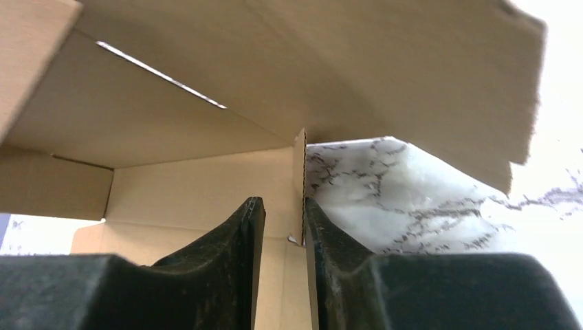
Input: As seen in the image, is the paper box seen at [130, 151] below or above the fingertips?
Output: In the image, the paper box seen at [130, 151] is above the fingertips.
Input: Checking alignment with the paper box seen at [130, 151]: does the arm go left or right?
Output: Confirmed: left.
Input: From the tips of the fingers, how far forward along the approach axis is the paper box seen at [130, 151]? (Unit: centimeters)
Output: 8.7 cm in the pointing direction.
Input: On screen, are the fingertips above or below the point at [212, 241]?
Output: In the image, the fingertips are above the point at [212, 241].
